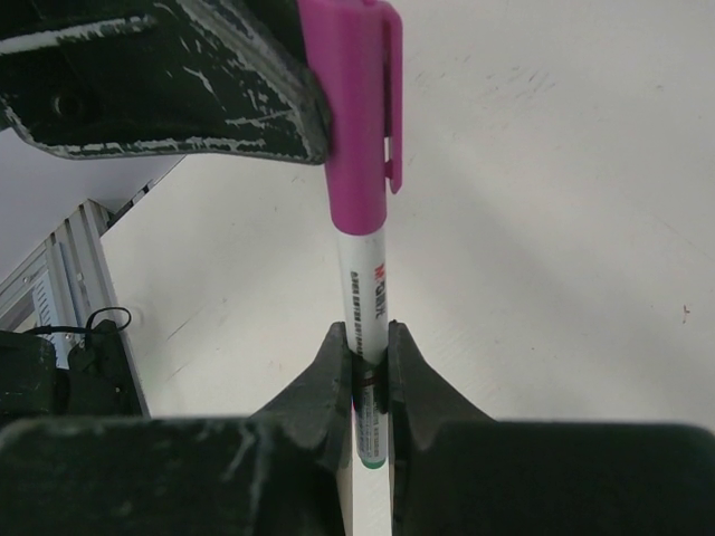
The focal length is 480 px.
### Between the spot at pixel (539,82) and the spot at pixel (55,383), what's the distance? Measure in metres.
~0.49 metres

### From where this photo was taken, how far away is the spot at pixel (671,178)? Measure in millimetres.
I'd estimate 324 millimetres.

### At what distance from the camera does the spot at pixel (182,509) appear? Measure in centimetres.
Around 3 centimetres.

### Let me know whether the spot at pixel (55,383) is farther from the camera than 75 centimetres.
No

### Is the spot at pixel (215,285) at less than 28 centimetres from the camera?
No

